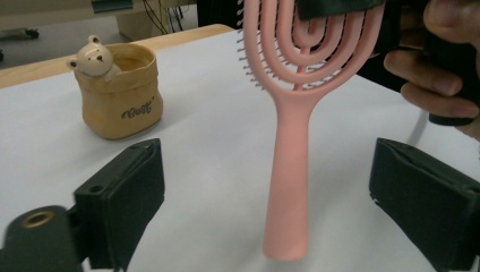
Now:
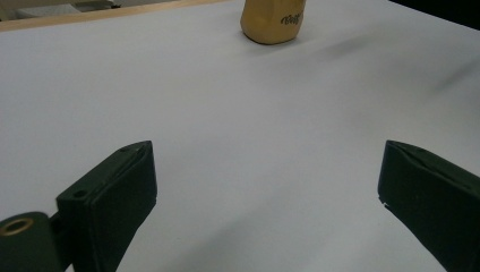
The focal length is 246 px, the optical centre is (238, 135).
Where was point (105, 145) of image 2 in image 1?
out of view
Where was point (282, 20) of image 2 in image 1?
[123, 115]
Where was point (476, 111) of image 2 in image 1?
[341, 217]
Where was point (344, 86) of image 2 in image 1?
[193, 204]
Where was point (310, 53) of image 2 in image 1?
[169, 147]
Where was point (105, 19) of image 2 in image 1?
out of view
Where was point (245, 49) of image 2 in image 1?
[81, 152]
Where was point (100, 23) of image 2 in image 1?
out of view
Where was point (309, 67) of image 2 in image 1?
hidden
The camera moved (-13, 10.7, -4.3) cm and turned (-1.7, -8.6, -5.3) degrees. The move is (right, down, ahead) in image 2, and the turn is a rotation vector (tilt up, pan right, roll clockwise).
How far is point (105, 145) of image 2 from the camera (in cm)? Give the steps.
Match in image 1: out of view, so can't triangulate
Depth by eye ≈ 18.0 cm
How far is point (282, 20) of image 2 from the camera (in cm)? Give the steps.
Match in image 1: (123, 115)
Lens distortion: small
Without the rotation = (123, 115) rotated by (1.7, 8.6, 5.3) degrees = (167, 101)
Parallax in x = 167 − 282 = -115 px
Pixels from centre = 167 − 238 = -71 px
Depth = (focal length × move right − pixels from centre × move ahead) / parallax = (246 × (-13) − (-71) × (-4.3)) / (-115) = (-3198 − 305.3) / (-115) = -3503.3 / (-115) = 30.5 cm
